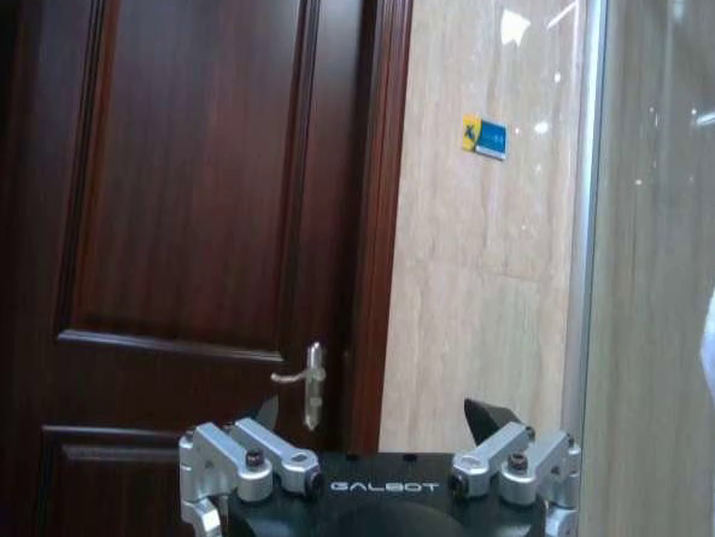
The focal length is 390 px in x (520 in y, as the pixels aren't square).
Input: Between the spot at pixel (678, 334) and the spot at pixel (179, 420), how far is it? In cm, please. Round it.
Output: ~124 centimetres
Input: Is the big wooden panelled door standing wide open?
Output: No, the door appears to be shut.
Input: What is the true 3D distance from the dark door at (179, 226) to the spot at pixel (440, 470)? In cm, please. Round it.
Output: Around 80 centimetres, point to point.
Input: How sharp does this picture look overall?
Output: Slightly soft and grainy
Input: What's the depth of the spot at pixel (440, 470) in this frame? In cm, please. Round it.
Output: The spot at pixel (440, 470) sits about 13 centimetres away.
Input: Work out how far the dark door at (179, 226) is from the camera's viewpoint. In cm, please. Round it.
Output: Approximately 81 centimetres.
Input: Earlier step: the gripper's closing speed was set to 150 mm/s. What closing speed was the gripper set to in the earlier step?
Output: The gripper's closing speed was set to 150 mm/s.
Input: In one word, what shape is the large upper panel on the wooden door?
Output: Rectangular
